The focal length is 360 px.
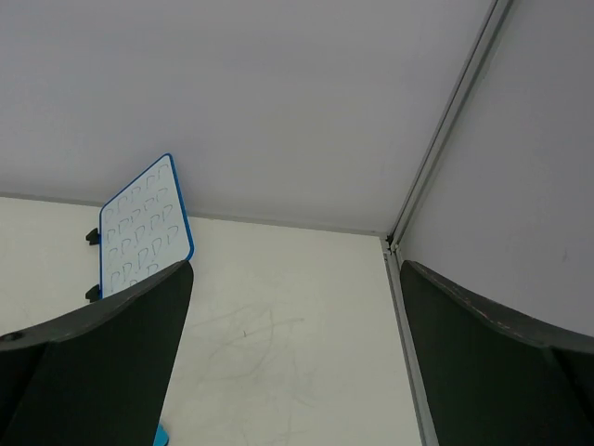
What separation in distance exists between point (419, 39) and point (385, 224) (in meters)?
0.419

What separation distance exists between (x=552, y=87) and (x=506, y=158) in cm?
10.7

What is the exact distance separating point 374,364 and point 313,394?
0.419 feet

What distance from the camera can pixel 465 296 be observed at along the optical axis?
0.103 metres

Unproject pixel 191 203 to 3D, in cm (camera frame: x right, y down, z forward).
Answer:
(-25.1, -5.6, 85.3)

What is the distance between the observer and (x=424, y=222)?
767 mm

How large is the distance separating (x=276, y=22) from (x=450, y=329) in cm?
61.5

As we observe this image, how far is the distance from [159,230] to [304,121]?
34.3 centimetres

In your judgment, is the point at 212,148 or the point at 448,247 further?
the point at 212,148

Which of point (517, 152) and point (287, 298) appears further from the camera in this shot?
point (287, 298)

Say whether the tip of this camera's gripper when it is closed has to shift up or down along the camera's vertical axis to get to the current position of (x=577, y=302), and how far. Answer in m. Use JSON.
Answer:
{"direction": "down", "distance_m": 0.063}

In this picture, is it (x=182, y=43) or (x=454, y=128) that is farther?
(x=454, y=128)

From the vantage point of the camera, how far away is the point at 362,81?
0.651m

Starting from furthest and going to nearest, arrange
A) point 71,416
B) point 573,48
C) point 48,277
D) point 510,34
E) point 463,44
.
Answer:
1. point 48,277
2. point 463,44
3. point 510,34
4. point 573,48
5. point 71,416

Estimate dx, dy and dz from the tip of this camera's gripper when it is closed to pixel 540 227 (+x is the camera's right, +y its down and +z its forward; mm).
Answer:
(307, -19, 303)

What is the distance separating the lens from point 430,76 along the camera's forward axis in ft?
2.098

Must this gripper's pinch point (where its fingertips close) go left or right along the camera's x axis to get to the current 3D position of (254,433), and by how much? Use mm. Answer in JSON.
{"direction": "left", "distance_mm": 64}

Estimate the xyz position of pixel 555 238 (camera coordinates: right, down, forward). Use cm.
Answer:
(30.8, 1.2, 42.9)

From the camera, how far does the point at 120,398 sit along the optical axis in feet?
0.300

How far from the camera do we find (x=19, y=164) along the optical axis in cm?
78.8

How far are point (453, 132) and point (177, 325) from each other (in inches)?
26.81

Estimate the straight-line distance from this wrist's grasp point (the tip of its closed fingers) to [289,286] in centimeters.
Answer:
60.6

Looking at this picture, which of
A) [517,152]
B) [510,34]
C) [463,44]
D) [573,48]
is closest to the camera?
[573,48]

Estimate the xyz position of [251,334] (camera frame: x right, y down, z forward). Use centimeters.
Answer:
(-8.5, 19.4, 65.6)

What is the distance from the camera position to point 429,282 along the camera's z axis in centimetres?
11.9

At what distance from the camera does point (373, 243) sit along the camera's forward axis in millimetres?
875

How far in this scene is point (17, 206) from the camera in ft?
2.618
